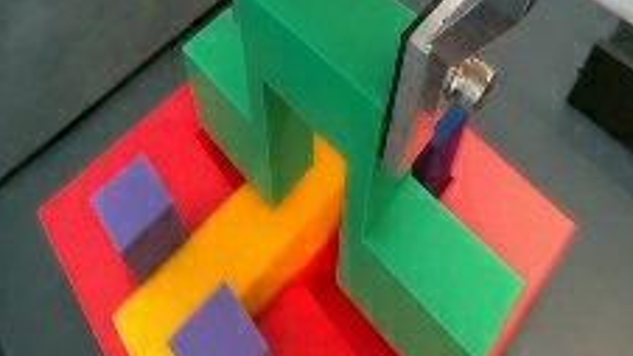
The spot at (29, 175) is 0mm above the work surface.
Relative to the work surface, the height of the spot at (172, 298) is 81mm.
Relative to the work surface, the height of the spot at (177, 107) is 54mm.
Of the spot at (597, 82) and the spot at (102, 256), the spot at (597, 82) is lower.
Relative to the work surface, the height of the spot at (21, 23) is 57mm.
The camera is 282mm above the work surface.
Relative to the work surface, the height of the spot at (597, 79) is 29mm.
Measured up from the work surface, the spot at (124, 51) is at 17mm.
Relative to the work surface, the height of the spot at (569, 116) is 0mm.
